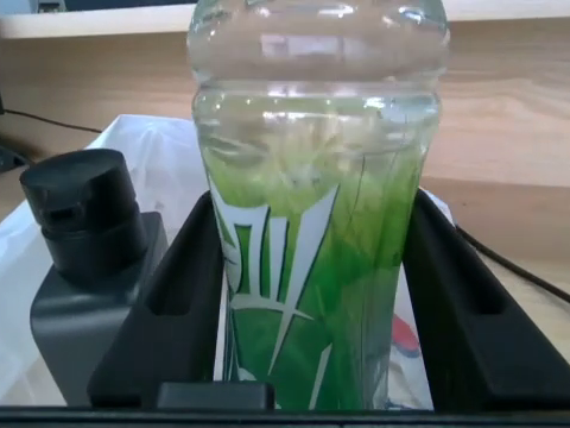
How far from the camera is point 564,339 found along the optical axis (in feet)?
0.811

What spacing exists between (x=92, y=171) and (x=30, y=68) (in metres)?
0.505

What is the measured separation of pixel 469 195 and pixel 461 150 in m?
0.050

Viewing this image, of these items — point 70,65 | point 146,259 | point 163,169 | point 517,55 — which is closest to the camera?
point 146,259

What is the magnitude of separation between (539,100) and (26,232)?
43.6cm

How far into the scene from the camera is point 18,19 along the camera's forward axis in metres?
0.346

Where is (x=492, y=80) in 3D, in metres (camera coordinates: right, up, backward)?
(0.204, 0.131, -0.381)

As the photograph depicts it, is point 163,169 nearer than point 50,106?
Yes

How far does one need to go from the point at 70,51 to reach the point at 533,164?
1.824 feet

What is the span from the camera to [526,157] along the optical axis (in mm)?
405

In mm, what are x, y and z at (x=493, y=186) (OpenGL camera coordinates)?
(224, 30, -418)

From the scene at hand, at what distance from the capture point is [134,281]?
13.6 cm

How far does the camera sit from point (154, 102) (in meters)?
0.482

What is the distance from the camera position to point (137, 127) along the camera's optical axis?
0.242m

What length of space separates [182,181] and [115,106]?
308 millimetres

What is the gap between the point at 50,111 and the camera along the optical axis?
53.4cm

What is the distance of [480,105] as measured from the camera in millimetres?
394

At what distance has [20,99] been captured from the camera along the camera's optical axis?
0.540 metres

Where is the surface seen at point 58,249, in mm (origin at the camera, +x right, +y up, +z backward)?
(-76, -12, -130)

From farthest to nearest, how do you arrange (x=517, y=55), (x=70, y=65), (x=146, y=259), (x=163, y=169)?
(x=70, y=65) > (x=517, y=55) > (x=163, y=169) > (x=146, y=259)

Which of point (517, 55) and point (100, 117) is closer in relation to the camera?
point (517, 55)

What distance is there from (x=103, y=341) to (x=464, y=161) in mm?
402

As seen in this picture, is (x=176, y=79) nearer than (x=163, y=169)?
No
